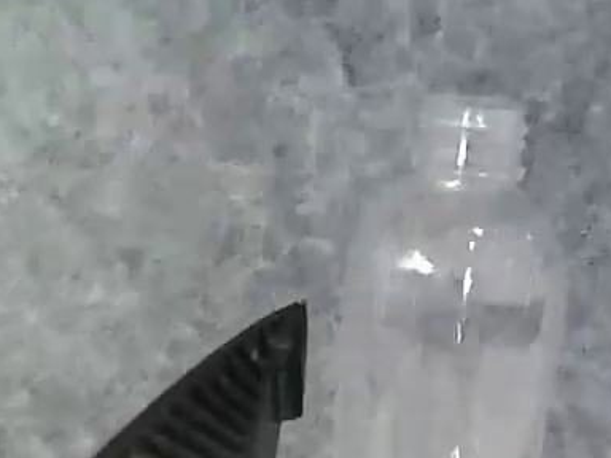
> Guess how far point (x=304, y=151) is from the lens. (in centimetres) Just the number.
14.7
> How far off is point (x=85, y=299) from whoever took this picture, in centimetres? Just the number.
15.7
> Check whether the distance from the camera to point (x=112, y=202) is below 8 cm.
No.
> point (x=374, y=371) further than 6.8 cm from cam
Yes.
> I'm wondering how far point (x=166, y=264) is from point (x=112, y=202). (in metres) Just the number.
0.017
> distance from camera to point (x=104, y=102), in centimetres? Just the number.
14.5
